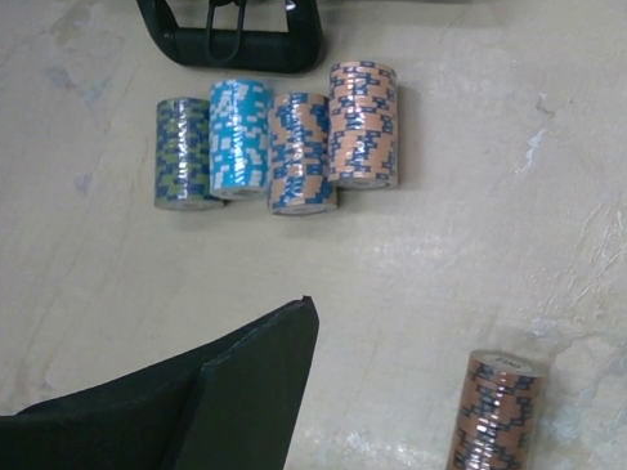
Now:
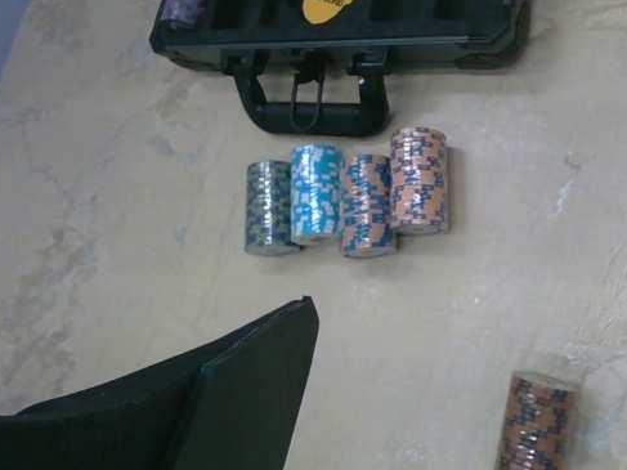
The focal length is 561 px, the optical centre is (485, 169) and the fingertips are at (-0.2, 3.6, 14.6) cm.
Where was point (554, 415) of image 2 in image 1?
[518, 405]
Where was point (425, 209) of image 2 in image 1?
[370, 159]
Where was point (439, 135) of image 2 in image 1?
[388, 72]
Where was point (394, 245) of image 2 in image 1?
[334, 201]
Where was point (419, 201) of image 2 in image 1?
[362, 150]
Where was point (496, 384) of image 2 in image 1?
[451, 363]
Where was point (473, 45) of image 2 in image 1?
out of view
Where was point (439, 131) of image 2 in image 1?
[388, 67]
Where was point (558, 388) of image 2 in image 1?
[523, 373]
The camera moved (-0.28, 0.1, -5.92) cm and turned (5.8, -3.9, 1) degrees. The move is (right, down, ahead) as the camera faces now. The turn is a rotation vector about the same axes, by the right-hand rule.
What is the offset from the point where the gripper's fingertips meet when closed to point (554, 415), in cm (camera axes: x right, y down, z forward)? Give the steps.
Same point in image 1: (518, 405)
Lens distortion: small
Corrected for the turn = (518, 405) rotated by (-5.8, 3.9, -1) degrees = (564, 476)
Parallax in y = 476 − 415 = 61 px
Pixels from centre = 476 − 169 = 307 px
Depth = (focal length × move down − pixels from centre × move ahead) / parallax = (561 × 0.1 − 307 × (-5.92)) / 61 = (56.1 − (-1817.44)) / 61 = 1873.54 / 61 = 30.7 cm
Right of the camera = (x − centre x) × depth / focal length = (554 − 485) × 30.7 / 561 = 3.8 cm
Down from the camera = (y − centre y) × depth / focal length = (415 − 169) × 30.7 / 561 = 13.5 cm
Offset = (right, down, depth) − fingertips = (3.8, 13.5, 30.7) − (-0.2, 3.6, 14.6) = (4.0, 9.9, 16.1) cm
Is that point where the fingertips would close? no
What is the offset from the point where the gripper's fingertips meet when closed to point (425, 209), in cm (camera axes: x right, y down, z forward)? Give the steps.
Same point in image 1: (370, 159)
Lens distortion: small
Corrected for the turn = (370, 159) rotated by (-5.8, 3.9, -1) degrees = (409, 217)
Parallax in x = 409 − 425 = -16 px
Pixels from centre = 409 − 485 = -76 px
Depth = (focal length × move right − pixels from centre × move ahead) / parallax = (561 × (-0.28) − (-76) × (-5.92)) / (-16) = (-157.08 − 449.92) / (-16) = -607 / (-16) = 37.9 cm
Right of the camera = (x − centre x) × depth / focal length = (425 − 485) × 37.9 / 561 = -4.1 cm
Down from the camera = (y − centre y) × depth / focal length = (209 − 169) × 37.9 / 561 = 2.7 cm
Offset = (right, down, depth) − fingertips = (-4.1, 2.7, 37.9) − (-0.2, 3.6, 14.6) = (-3.9, -0.9, 23.3) cm
Is that point where the fingertips would close? no
